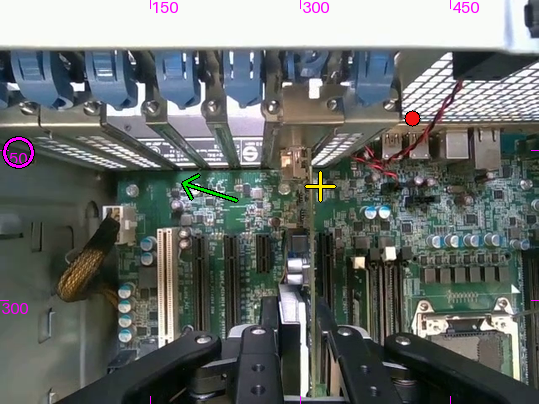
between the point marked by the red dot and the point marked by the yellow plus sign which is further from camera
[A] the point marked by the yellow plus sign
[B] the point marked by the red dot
[A] the point marked by the yellow plus sign

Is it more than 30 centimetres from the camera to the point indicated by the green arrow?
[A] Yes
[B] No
[B] No

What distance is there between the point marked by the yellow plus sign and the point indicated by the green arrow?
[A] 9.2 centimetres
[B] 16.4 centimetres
[A] 9.2 centimetres

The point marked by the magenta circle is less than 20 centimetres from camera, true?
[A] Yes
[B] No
[A] Yes

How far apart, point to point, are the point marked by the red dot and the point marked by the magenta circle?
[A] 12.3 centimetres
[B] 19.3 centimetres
[B] 19.3 centimetres

